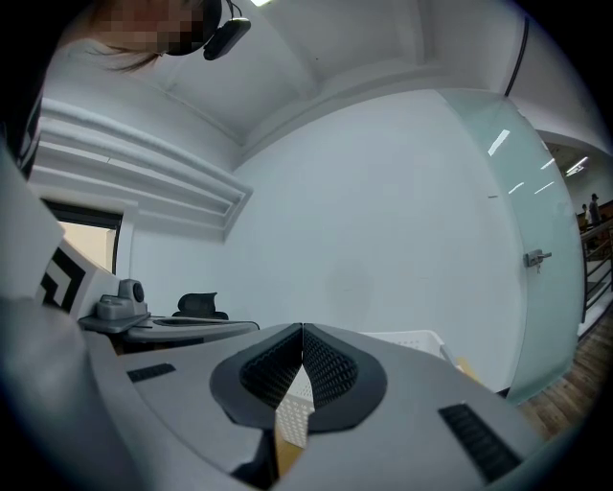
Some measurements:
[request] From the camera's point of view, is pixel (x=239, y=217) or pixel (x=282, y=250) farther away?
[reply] pixel (x=239, y=217)
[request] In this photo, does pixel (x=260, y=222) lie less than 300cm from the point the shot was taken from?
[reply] yes
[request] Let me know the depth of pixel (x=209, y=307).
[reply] 85.2cm
